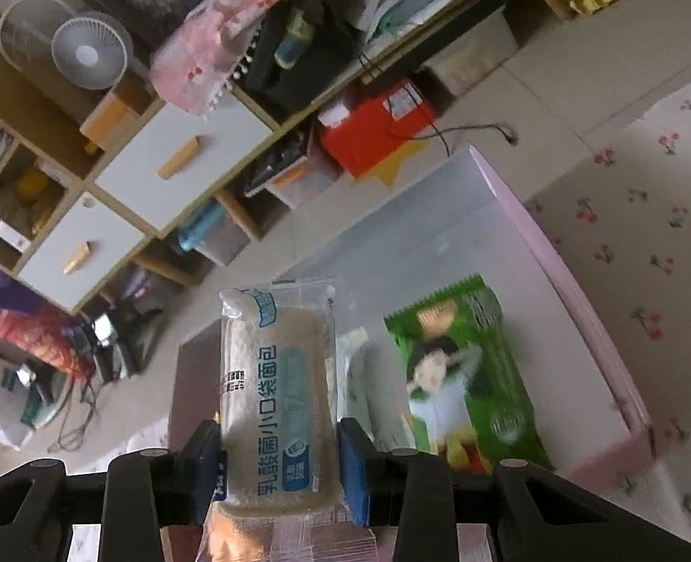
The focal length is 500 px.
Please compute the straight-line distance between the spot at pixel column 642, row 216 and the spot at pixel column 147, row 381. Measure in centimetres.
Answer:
~118.0 cm.
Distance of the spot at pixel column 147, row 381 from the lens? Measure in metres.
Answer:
~1.172 m.
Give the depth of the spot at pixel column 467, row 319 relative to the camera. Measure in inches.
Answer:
~8.8 in.
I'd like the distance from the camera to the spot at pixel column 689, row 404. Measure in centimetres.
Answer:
~17.1 cm.
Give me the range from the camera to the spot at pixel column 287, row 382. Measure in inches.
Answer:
~5.4 in.
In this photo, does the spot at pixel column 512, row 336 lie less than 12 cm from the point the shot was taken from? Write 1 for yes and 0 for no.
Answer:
0
